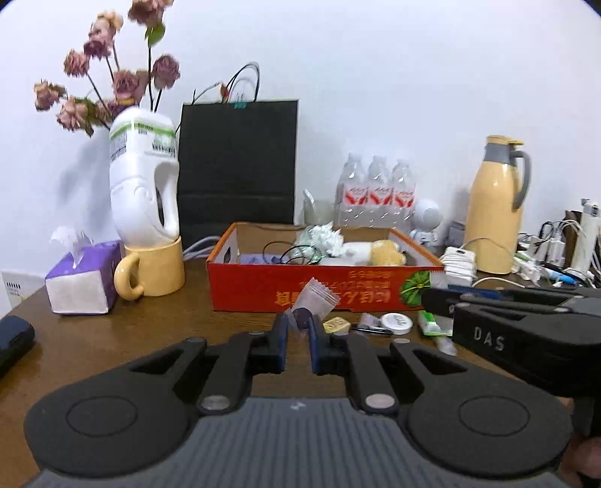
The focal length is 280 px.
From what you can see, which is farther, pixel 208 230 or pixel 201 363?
pixel 208 230

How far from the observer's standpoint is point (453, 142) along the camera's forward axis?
64.8 centimetres

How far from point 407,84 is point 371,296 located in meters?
0.572

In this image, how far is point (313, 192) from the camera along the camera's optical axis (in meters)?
0.681

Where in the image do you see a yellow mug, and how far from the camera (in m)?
[157, 276], 0.379 m

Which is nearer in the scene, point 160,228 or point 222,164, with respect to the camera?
point 160,228

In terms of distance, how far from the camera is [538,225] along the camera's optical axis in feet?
2.413

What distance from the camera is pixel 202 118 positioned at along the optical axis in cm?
51.4

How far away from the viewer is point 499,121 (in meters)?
0.625

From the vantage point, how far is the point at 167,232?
0.386 m

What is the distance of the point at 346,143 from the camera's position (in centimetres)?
64.4

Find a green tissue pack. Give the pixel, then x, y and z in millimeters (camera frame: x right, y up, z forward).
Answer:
[431, 326], at (159, -89, 302)

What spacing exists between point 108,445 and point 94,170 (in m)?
0.820

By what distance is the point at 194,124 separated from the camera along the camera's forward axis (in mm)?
515

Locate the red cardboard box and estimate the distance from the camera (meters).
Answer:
(262, 296), 0.357 meters

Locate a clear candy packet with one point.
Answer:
[315, 300]

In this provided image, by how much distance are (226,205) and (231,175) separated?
2.46 inches

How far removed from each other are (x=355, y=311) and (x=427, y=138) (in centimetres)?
53.4

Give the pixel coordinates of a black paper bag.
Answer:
[236, 169]

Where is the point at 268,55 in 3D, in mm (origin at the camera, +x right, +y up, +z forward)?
(-75, 477, 559)

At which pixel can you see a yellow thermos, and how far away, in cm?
(495, 210), 49.6 cm

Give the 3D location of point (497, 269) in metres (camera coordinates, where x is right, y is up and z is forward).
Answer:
(0.448, -0.041, 0.518)

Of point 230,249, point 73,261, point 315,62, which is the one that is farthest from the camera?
point 315,62
